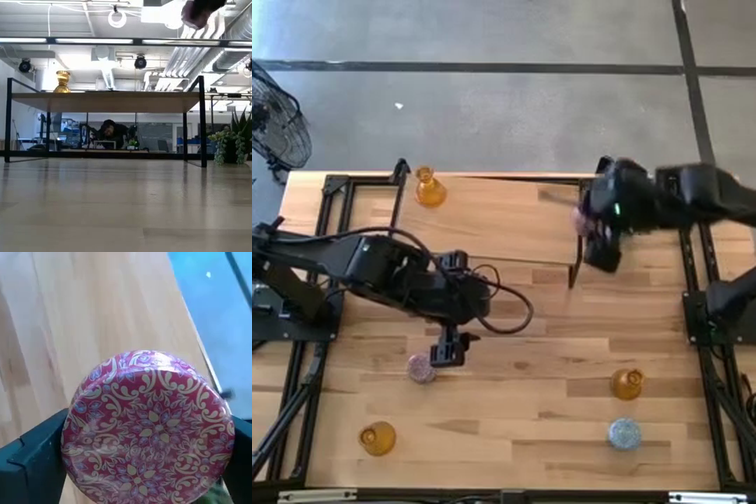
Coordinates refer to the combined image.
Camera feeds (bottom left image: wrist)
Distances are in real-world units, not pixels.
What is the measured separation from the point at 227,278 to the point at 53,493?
2088 mm

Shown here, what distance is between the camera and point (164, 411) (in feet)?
0.223

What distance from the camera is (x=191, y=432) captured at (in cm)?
7.1

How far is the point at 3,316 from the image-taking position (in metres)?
0.398

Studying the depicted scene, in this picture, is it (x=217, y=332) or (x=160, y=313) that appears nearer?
(x=160, y=313)

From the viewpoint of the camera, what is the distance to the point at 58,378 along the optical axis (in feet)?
1.313

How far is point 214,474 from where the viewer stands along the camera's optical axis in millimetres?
78

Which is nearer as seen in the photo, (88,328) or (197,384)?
(197,384)

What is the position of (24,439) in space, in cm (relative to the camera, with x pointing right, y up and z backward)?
(-3.3, -2.0, -7.2)

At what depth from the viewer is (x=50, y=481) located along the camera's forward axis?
0.240ft

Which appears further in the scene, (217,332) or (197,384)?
(217,332)

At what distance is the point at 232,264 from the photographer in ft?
6.040

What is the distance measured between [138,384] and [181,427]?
0.019 metres

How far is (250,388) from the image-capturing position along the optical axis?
1.608 meters

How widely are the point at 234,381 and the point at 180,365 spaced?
1.692 meters

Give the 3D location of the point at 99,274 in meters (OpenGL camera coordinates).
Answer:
(-0.035, 0.138, -0.301)

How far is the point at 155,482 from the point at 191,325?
0.920 feet

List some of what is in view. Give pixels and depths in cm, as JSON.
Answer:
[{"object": "pink patterned round holder", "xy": [148, 422], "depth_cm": 6.9}]
